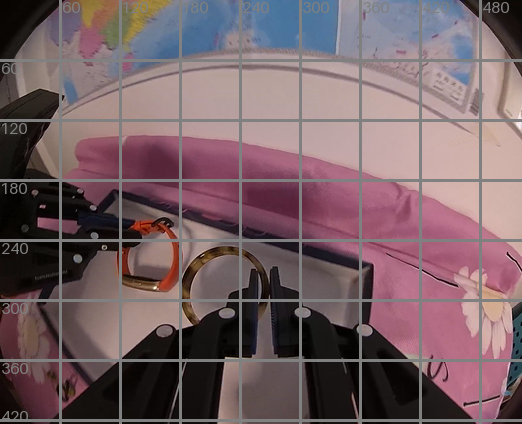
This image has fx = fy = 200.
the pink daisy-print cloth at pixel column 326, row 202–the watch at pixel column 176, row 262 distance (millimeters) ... 162
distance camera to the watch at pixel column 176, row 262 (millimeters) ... 150
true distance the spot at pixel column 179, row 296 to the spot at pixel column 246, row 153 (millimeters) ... 167
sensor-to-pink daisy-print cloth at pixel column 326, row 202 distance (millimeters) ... 211
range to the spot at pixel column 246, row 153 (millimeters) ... 217
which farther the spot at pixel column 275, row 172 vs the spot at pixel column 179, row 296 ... spot at pixel column 275, row 172
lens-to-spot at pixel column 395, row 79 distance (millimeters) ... 108
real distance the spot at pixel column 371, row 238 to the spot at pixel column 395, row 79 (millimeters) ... 179
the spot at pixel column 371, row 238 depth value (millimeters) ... 215
